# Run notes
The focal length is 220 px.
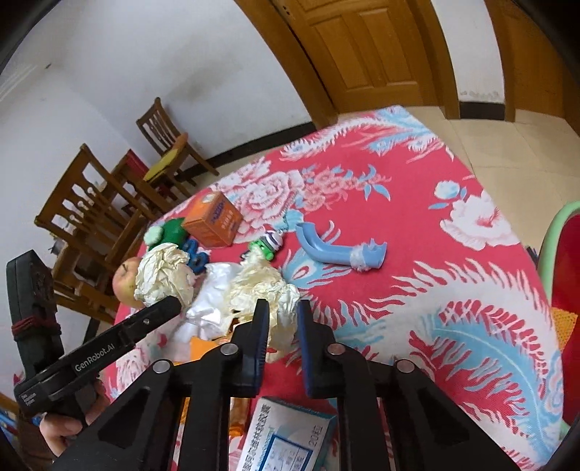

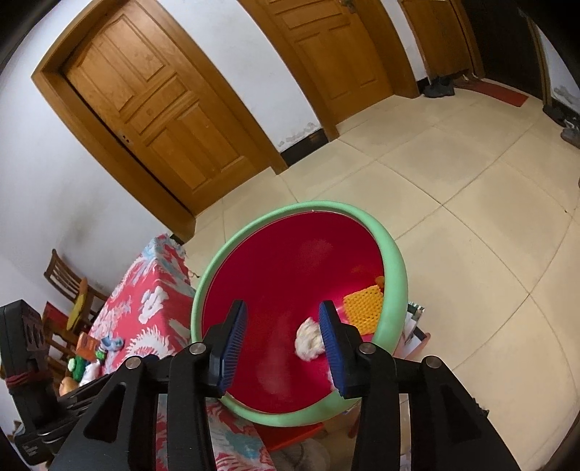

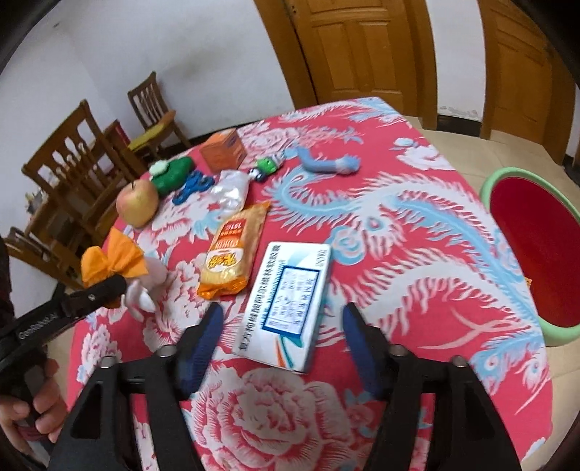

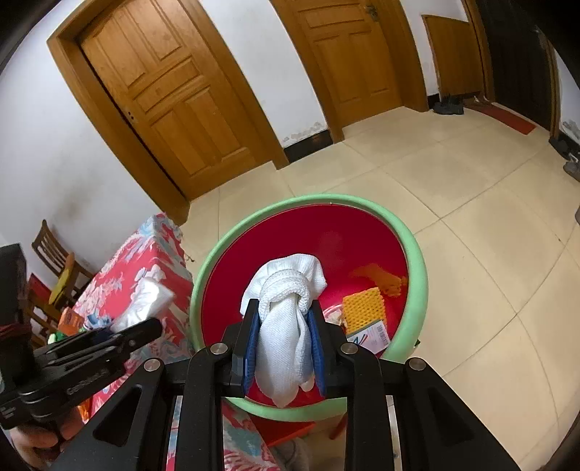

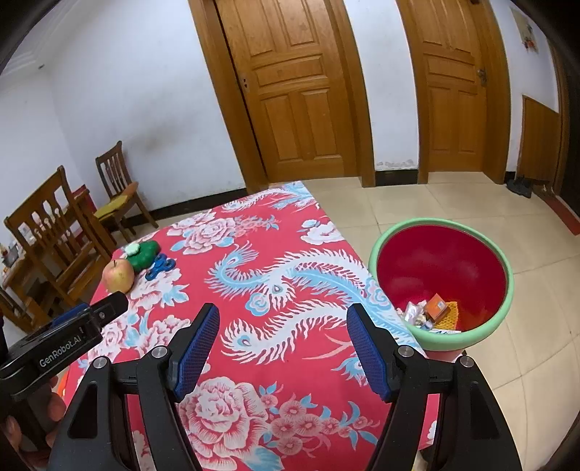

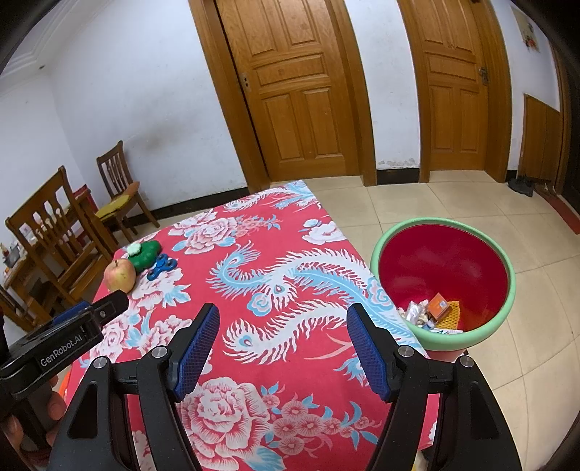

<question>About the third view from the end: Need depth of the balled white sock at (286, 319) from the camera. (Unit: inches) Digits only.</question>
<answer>4.0</answer>
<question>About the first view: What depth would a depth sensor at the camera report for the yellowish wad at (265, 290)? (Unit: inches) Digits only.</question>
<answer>5.5</answer>
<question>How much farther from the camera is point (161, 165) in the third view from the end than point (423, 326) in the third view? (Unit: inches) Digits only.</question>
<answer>54.3</answer>
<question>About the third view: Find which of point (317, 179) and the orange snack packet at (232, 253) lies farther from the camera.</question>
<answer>point (317, 179)</answer>
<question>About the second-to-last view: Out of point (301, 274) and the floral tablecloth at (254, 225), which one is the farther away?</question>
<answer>floral tablecloth at (254, 225)</answer>
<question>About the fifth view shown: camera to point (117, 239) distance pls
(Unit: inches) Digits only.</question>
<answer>77.1</answer>
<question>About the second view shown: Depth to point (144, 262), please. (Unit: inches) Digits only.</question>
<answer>15.8</answer>
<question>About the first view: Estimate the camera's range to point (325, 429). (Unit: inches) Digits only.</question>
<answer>3.5</answer>
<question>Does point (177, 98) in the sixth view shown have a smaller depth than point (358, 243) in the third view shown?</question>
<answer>Nope.</answer>
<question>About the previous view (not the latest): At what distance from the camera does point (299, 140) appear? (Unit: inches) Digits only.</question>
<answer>64.4</answer>
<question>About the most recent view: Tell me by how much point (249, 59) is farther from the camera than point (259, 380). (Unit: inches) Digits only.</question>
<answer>40.5</answer>
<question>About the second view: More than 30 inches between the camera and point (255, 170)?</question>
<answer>Yep.</answer>
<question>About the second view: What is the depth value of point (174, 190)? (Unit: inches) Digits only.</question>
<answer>64.3</answer>
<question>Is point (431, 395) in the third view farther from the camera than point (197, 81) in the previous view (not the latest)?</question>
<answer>Nope.</answer>
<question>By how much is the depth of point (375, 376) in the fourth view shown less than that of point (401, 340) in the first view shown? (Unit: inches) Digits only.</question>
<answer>2.1</answer>
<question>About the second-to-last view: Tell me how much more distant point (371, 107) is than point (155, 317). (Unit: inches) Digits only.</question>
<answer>33.9</answer>
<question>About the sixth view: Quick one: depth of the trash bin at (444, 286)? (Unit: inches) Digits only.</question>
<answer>16.0</answer>
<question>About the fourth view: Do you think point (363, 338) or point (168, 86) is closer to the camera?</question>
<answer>point (363, 338)</answer>
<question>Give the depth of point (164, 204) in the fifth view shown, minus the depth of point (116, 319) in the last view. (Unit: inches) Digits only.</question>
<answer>62.3</answer>
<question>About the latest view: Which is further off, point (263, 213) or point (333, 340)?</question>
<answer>point (263, 213)</answer>
